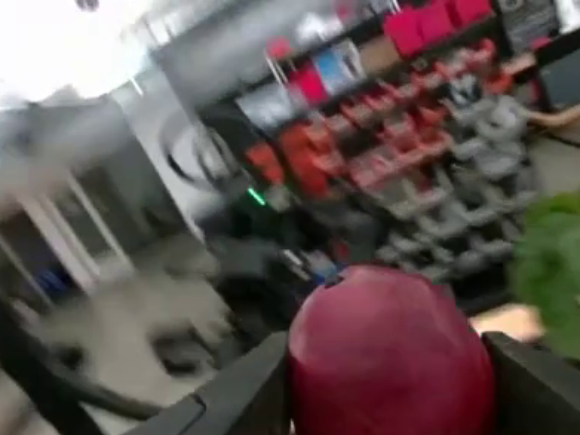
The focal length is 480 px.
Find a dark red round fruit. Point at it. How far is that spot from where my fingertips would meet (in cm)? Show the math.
Where the fingertips would meet: pixel (384, 351), depth ≈ 10.9 cm
Dark red round fruit: pixel (392, 377), depth ≈ 8.6 cm
Forward = object depth - fingertip depth = 8.6 - 10.9 = -2.3 cm
Right of the fingertips ≈ -0.1 cm
Down from the fingertips ≈ 0.1 cm
Distance = sqrt(forward^2 + right^2 + down^2) = sqrt((-2.3)^2 + (-0.1)^2 + 0.1^2) = 2.3 cm
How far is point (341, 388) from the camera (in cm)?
8.7
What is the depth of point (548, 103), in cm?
191.5
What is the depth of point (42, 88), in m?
4.146
